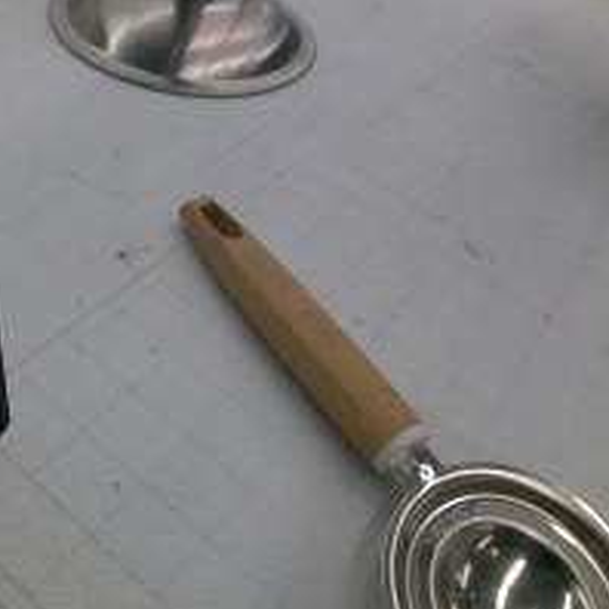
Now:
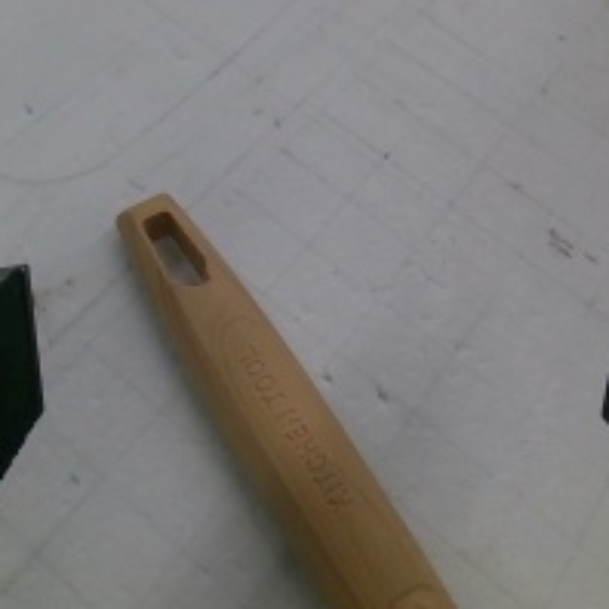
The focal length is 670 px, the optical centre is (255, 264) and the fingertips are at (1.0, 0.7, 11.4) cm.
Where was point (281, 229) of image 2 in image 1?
[284, 229]
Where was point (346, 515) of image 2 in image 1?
[347, 366]
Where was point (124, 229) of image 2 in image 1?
[185, 213]
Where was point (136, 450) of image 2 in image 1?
[195, 338]
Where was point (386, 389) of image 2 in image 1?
[360, 318]
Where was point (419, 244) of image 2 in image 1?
[377, 243]
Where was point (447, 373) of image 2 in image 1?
[401, 314]
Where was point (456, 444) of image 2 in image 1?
[410, 351]
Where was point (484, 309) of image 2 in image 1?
[423, 281]
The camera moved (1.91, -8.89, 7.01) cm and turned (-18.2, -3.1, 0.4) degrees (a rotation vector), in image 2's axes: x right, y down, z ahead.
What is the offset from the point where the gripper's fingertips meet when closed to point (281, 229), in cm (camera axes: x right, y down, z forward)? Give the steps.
In image 1: (284, 229)
Lens distortion: small
With the camera's turn undone = (284, 229) rotated by (18.2, 3.1, -0.4) degrees = (323, 3)
Parallax in y = 3 − 229 = -226 px
Pixels from centre = 3 − 264 = -261 px
Depth = (focal length × move down − pixels from centre × move ahead) / parallax = (670 × (-8.89) − (-261) × 7.01) / (-226) = (-5956.3 − (-1829.61)) / (-226) = -4126.69 / (-226) = 18.3 cm
Right of the camera = (x − centre x) × depth / focal length = (281 − 255) × 18.3 / 670 = 0.7 cm
Down from the camera = (y − centre y) × depth / focal length = (229 − 264) × 18.3 / 670 = -1.0 cm
Offset = (right, down, depth) − fingertips = (0.7, -1.0, 18.3) − (1.0, 0.7, 11.4) = (-0.3, -1.7, 6.9) cm
Would the fingertips close on that exact spot? no
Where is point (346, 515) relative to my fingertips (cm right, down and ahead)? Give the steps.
In image 1: (347, 366)
Lens distortion: small
With the camera's turn undone = (347, 366) rotated by (18.2, 3.1, -0.4) degrees = (385, 150)
Parallax in y = 150 − 515 = -365 px
Pixels from centre = 150 − 264 = -114 px
Depth = (focal length × move down − pixels from centre × move ahead) / parallax = (670 × (-8.89) − (-114) × 7.01) / (-365) = (-5956.3 − (-799.14)) / (-365) = -5157.16 / (-365) = 14.1 cm
Right of the camera = (x − centre x) × depth / focal length = (346 − 255) × 14.1 / 670 = 1.9 cm
Down from the camera = (y − centre y) × depth / focal length = (515 − 264) × 14.1 / 670 = 5.3 cm
Offset = (right, down, depth) − fingertips = (1.9, 5.3, 14.1) − (1.0, 0.7, 11.4) = (0.9, 4.6, 2.7) cm
Would the fingertips close on that exact spot? no
